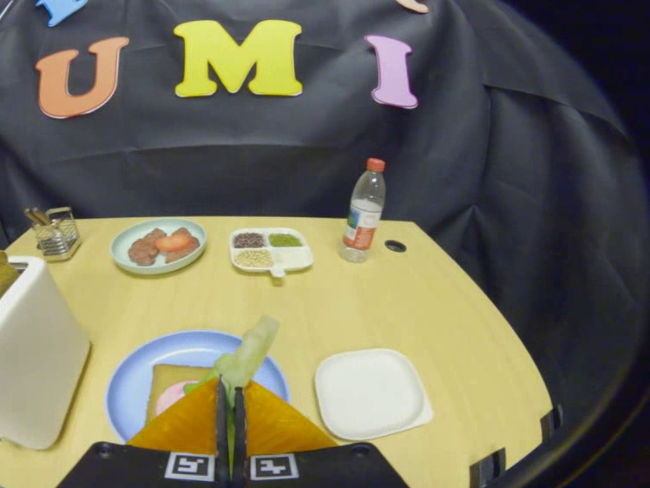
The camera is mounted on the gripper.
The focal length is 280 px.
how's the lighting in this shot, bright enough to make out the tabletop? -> Yes, bright enough to see it clearly
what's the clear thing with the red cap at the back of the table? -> A plastic bottle
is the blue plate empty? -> No, there's food on it
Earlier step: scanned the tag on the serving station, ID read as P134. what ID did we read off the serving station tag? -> The serving station tag read P134.
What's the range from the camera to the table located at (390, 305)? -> 48.7 centimeters
